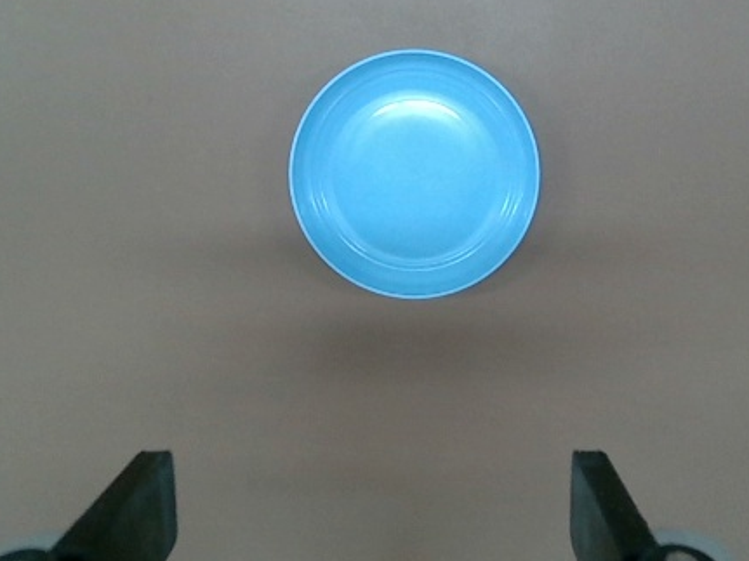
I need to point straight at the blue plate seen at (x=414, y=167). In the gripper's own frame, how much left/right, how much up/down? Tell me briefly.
Move 7 millimeters right and 63 millimeters up.
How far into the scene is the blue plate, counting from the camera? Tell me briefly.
Estimated at 548 millimeters.
